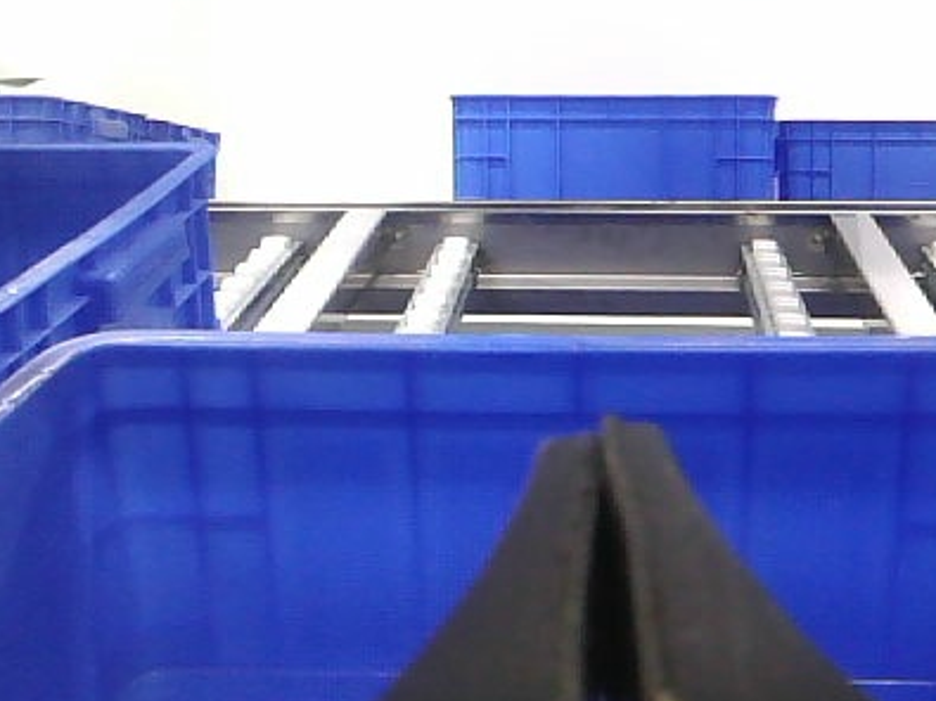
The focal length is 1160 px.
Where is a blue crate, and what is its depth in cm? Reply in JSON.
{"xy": [522, 145], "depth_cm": 133.3}
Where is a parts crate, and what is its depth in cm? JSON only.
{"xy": [10, 249], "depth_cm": 80.4}
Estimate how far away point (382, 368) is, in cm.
46.2
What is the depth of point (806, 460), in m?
0.465
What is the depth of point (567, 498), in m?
0.097
